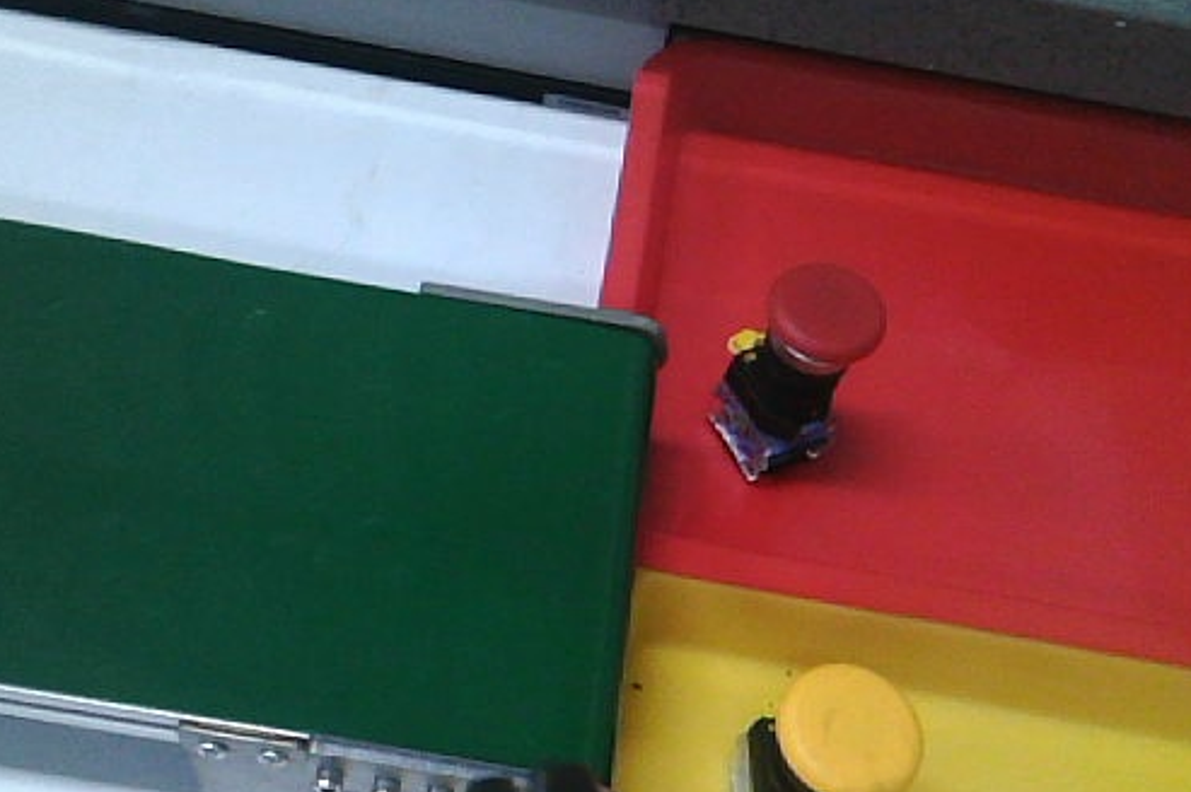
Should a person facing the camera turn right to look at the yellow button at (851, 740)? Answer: No.
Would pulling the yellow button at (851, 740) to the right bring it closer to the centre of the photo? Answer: No.
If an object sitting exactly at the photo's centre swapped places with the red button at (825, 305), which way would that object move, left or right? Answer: Right.
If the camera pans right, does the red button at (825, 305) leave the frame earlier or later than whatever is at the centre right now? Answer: Later.
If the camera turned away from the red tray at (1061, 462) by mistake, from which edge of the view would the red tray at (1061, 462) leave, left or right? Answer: Right.
